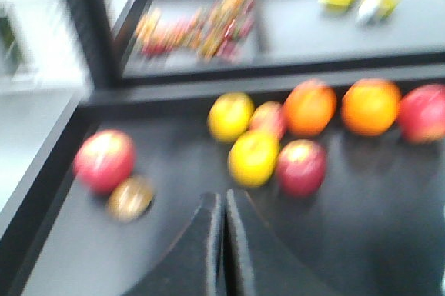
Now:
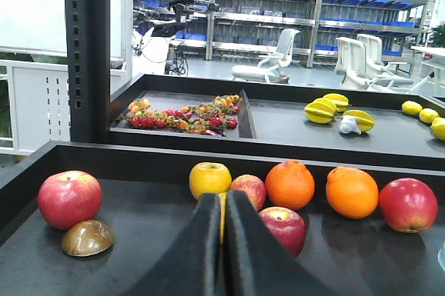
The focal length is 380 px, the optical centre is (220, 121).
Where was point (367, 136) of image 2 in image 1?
[386, 23]
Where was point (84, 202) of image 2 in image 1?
[119, 166]
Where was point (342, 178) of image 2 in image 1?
[360, 99]
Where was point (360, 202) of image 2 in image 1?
[378, 120]
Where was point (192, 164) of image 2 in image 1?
[210, 99]
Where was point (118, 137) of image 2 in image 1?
[134, 78]
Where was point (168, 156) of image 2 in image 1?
[186, 96]
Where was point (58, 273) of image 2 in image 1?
[114, 233]
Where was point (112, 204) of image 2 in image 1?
[144, 152]
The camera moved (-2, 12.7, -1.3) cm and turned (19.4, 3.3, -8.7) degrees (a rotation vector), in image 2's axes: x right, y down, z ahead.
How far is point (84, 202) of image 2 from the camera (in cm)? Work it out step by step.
In image 1: (119, 166)
Lens distortion: small
Without the rotation = (119, 166) rotated by (-19.4, -3.3, 8.7) degrees = (67, 289)
Parallax in y = 289 - 202 = 87 px
Pixels from centre = 289 - 121 = 168 px
Depth = (focal length * move down - pixels from centre * move ahead) / parallax = (380 * 12.7 - 168 * (-1.3)) / 87 = (4826 - (-218.4)) / 87 = 5044.4 / 87 = 58.0 cm
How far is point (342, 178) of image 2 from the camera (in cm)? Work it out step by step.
In image 1: (360, 99)
Lens distortion: small
Without the rotation = (360, 99) rotated by (-19.4, -3.3, 8.7) degrees = (333, 250)
Parallax in y = 250 - 178 = 72 px
Pixels from centre = 250 - 121 = 129 px
Depth = (focal length * move down - pixels from centre * move ahead) / parallax = (380 * 12.7 - 129 * (-1.3)) / 72 = (4826 - (-167.7)) / 72 = 4993.7 / 72 = 69.4 cm
